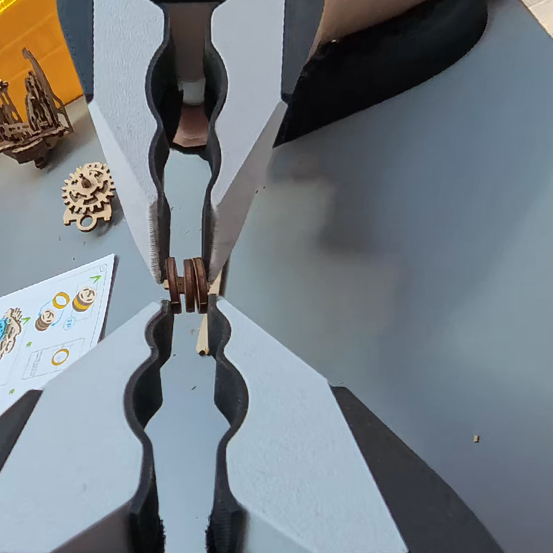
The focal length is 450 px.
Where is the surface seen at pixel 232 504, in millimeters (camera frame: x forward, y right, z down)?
(66, -7, 36)

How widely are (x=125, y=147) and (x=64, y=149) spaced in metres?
0.34

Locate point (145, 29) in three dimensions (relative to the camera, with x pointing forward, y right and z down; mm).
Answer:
(161, -47, -83)

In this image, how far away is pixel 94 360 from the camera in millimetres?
96

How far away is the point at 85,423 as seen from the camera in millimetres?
78

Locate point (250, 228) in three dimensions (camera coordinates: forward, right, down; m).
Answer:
(0.268, -0.018, -0.026)

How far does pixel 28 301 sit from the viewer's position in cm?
30.8

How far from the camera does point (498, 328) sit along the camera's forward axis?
185mm

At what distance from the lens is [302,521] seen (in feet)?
0.22

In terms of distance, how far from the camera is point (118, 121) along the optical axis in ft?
0.49

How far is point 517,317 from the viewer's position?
18.6 cm

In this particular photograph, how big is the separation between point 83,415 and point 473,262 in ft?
0.57

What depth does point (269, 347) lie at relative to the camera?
0.11 metres

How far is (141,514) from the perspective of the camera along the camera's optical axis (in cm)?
6.4
